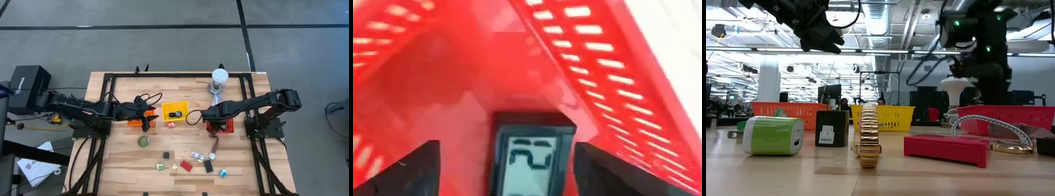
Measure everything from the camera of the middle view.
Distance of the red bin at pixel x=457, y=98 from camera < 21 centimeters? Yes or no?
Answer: yes
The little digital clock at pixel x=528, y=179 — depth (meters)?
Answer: around 0.148 meters
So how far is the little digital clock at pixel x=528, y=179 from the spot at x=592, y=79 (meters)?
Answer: around 0.053 meters
